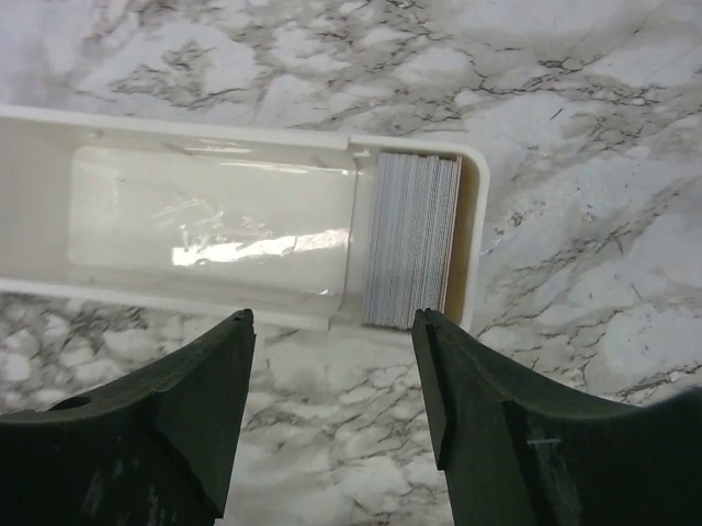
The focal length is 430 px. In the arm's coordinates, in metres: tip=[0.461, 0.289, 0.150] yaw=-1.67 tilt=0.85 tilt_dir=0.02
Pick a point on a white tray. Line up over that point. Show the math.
White tray: at (183, 218)
Where the gripper would land: (363, 301)
Gap right in the picture ≈ -0.122 m
Gap up in the picture ≈ 0.049 m
Picture right, in the arm's axes = (cos(yaw), sin(yaw)) = (cos(-1.67), sin(-1.67)) = (-0.099, -0.995)
Picture up, in the arm's axes = (-sin(yaw), cos(yaw)) = (0.995, -0.099)
Move = gap right × picture right + gap up × picture up = -0.122 × (-0.099, -0.995) + 0.049 × (0.995, -0.099) = (0.061, 0.117) m
Target = tip + move = (0.461, 0.289) + (0.061, 0.117) = (0.522, 0.406) m
Length of the move = √(0.061² + 0.117²) = 0.132 m
Lined up before the move (within 0.02 m)? 0.132 ≥ 0.02, so no
